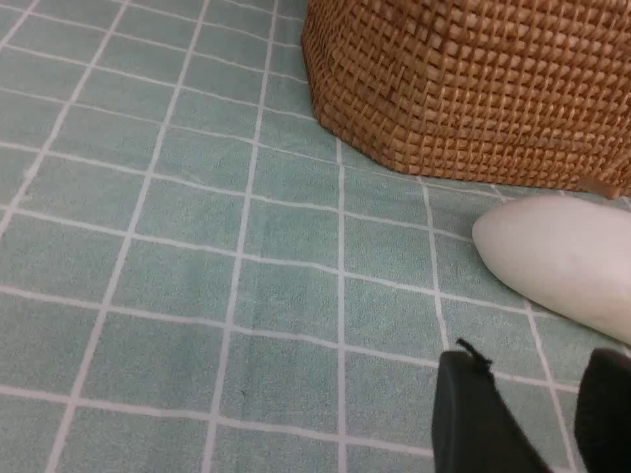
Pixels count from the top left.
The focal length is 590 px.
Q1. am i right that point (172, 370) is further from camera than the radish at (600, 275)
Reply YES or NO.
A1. NO.

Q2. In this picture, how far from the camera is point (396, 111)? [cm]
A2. 31.3

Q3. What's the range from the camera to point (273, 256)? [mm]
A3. 266

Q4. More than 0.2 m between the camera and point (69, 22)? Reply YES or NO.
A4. YES.

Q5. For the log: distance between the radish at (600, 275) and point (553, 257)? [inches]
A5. 0.8

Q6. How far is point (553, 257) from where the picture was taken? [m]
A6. 0.267

